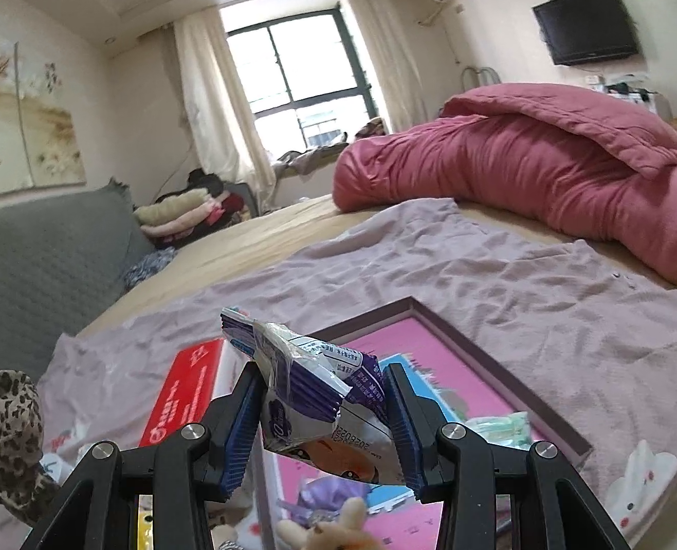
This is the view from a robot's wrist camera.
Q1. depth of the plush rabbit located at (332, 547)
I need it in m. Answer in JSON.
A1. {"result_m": 0.133}

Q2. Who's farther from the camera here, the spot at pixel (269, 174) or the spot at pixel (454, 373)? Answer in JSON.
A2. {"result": "spot at pixel (269, 174)"}

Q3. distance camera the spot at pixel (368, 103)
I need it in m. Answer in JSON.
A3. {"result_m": 3.483}

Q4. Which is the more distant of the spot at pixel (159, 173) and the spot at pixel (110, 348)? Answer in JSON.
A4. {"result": "spot at pixel (159, 173)"}

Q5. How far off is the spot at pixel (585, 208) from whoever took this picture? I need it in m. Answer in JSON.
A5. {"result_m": 0.407}

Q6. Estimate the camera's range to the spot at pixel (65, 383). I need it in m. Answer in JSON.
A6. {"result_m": 0.486}

